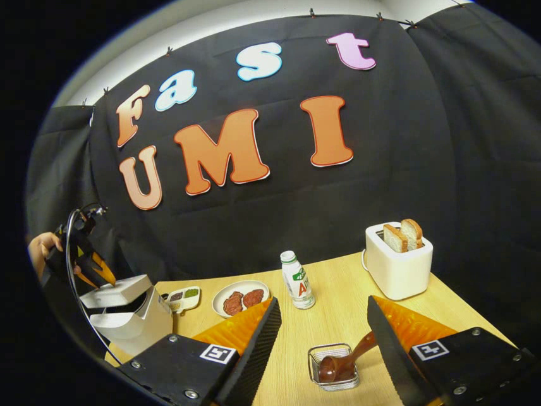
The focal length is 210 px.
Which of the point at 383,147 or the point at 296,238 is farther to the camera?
the point at 296,238

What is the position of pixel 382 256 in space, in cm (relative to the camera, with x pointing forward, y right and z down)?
(40.8, 25.9, 14.5)

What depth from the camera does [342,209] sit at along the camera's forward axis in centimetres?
75.1

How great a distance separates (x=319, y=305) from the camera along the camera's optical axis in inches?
18.91

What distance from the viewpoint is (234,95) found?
69.5 cm

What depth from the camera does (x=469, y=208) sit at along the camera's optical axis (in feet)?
1.70

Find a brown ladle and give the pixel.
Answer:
(335, 365)

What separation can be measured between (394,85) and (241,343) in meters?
0.94

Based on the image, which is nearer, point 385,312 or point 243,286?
point 385,312

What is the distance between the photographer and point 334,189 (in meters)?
0.73

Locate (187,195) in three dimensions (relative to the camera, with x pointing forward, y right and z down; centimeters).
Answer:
(82.5, -36.3, -3.7)

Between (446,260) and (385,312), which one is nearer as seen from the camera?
(385,312)

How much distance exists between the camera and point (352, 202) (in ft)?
2.42

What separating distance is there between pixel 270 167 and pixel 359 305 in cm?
59.3

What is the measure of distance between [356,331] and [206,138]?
33.90 inches

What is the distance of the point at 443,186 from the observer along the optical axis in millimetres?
631

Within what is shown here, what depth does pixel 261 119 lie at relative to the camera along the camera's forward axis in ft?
2.29

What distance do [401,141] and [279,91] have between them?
0.53 meters
